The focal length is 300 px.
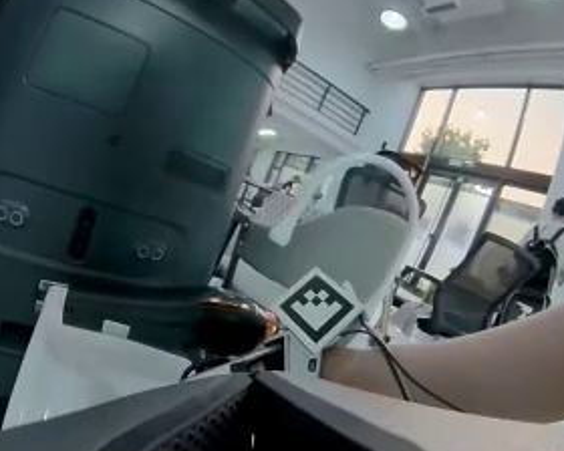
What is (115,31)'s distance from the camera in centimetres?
36.6

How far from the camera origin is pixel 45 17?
1.008 feet

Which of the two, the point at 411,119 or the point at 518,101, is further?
the point at 411,119

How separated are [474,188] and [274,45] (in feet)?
18.635

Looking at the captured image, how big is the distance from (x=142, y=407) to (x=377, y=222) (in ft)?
2.133

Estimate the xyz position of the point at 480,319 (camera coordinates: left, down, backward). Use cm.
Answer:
(-110.0, 51.8, -151.8)

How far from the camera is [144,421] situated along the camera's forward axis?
0.067 metres

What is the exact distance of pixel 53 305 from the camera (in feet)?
1.038

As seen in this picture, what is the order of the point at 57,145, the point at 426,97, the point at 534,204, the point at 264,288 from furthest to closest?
the point at 426,97
the point at 534,204
the point at 264,288
the point at 57,145

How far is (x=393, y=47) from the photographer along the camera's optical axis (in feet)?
19.296

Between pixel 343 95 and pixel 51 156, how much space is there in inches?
269.20

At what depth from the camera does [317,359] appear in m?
0.253

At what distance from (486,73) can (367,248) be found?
20.366 ft

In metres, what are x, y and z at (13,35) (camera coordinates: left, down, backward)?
(0.374, -0.270, -0.292)

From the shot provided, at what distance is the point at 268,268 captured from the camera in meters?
0.800

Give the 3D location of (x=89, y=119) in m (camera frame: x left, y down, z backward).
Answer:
(0.282, -0.157, -0.385)

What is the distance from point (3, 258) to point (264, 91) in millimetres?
545

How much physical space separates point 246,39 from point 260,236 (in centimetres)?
48.4

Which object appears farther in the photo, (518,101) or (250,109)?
(518,101)

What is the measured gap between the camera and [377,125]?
260.89 inches

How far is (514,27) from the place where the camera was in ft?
12.772

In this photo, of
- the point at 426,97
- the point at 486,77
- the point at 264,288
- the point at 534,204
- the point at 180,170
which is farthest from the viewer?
the point at 426,97
